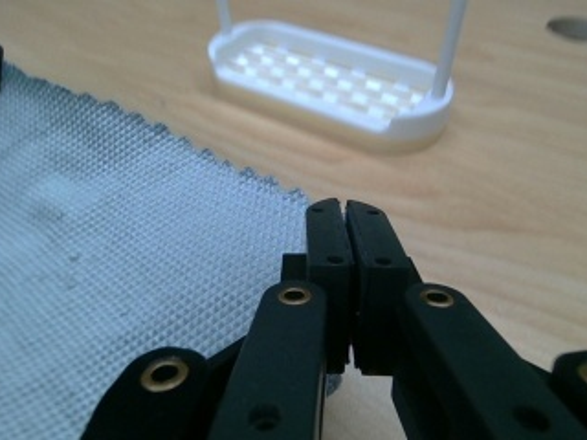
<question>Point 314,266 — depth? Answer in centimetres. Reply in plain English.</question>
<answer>Point 314,266 appears at a camera distance of 7.8 centimetres.</answer>
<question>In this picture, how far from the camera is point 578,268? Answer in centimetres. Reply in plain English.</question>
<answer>From where the picture was taken, point 578,268 is about 16.6 centimetres away.</answer>
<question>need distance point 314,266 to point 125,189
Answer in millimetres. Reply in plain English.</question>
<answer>Between point 314,266 and point 125,189, the distance is 128 millimetres.</answer>
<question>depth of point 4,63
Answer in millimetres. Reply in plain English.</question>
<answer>In this image, the depth of point 4,63 is roughly 214 millimetres.</answer>
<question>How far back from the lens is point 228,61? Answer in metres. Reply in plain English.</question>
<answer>The distance between the lens and point 228,61 is 0.277 metres.</answer>
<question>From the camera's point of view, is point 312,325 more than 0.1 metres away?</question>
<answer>no</answer>
